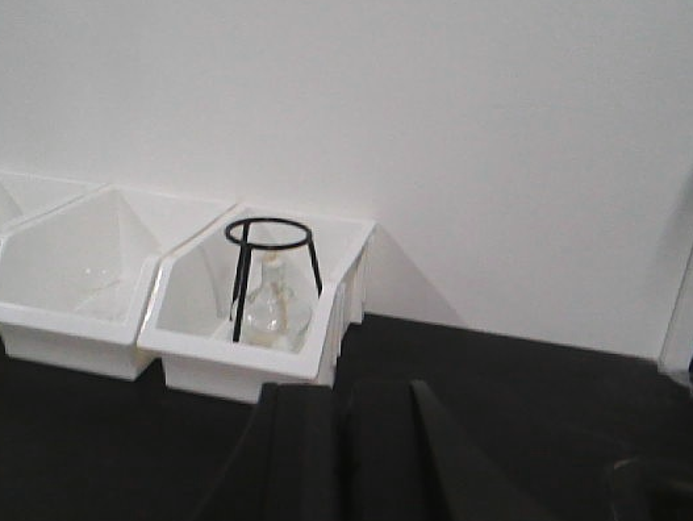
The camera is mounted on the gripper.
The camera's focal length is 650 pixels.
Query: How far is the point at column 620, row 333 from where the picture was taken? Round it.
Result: ~68 centimeters
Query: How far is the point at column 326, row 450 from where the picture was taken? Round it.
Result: ~9 centimeters
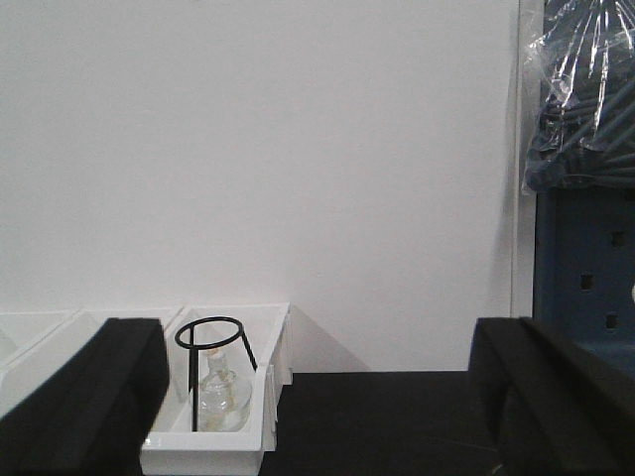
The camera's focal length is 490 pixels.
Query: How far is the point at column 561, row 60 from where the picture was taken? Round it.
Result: ~56 centimeters
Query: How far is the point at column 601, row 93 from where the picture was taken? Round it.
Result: ~53 centimeters
